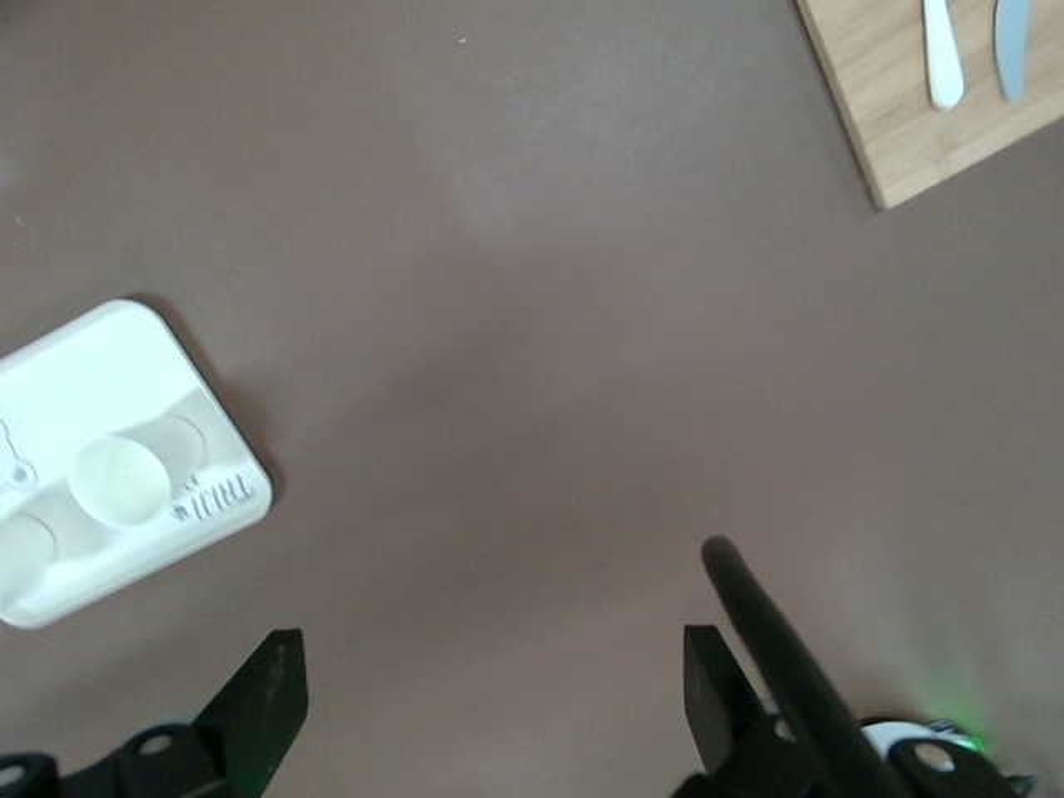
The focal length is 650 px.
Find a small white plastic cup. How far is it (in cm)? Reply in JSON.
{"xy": [123, 477], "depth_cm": 50.4}
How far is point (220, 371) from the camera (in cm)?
55.2
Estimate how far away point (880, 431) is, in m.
0.574
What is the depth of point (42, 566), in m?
0.599
